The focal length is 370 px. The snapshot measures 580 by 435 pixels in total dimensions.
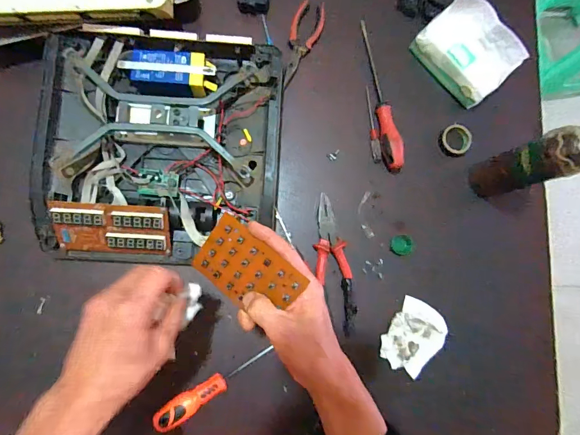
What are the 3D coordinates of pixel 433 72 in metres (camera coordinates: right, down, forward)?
(0.232, -0.235, 0.599)

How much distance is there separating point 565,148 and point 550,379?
0.382 meters

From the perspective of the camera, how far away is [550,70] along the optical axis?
1.448 metres

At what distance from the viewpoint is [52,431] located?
0.289 metres

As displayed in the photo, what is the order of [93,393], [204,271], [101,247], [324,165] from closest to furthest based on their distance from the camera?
[93,393]
[204,271]
[101,247]
[324,165]

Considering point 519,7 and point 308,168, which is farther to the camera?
point 519,7

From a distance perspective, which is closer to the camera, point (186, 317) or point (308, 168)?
point (186, 317)

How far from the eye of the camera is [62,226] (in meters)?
0.490

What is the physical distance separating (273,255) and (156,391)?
32.0 centimetres

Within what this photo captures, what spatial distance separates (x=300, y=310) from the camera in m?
0.348

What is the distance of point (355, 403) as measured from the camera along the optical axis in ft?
1.102

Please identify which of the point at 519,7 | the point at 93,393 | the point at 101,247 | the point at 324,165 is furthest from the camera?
the point at 519,7

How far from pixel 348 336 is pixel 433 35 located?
47.6 centimetres

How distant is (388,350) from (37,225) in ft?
1.722

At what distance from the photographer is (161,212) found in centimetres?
48.5

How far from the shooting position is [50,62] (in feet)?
1.680

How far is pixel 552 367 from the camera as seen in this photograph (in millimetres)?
579

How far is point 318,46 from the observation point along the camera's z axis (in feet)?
1.989

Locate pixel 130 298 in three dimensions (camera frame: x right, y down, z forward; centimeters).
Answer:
(-13.5, 6.9, 31.2)

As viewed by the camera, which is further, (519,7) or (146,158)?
(519,7)

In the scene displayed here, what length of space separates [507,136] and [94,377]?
0.644 meters

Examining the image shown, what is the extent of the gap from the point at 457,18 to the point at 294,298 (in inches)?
19.14

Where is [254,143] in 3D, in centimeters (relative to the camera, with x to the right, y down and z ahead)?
(-5.1, -10.6, 53.1)
